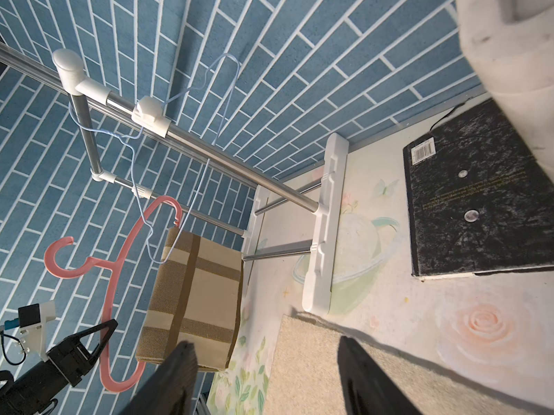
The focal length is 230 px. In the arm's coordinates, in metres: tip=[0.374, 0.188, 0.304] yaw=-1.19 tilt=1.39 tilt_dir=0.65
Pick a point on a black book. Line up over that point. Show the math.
Black book: at (491, 217)
Going straight down, the gripper lands at: (530, 413)
Offset right in the picture ≈ 0.075 m (as if seen from straight overhead; perspective puts the point's pixel left of the landing spot)
Offset up in the picture ≈ 0.160 m
Picture right, in the arm's axes = (cos(yaw), sin(yaw)) = (cos(-1.19), sin(-1.19)) = (0.372, -0.928)
Picture up, in the arm's axes = (-sin(yaw), cos(yaw)) = (0.928, 0.372)
Move = offset right · picture right + offset up · picture up = 0.075 · (0.372, -0.928) + 0.160 · (0.928, 0.372) = (0.176, -0.010) m
Goal = tip + move = (0.374, 0.188) + (0.176, -0.010) = (0.550, 0.178) m
Distance to move = √(0.176² + (-0.010)²) = 0.176 m
Lined up before the move (within 0.02 m)? 0.176 ≥ 0.02, so no
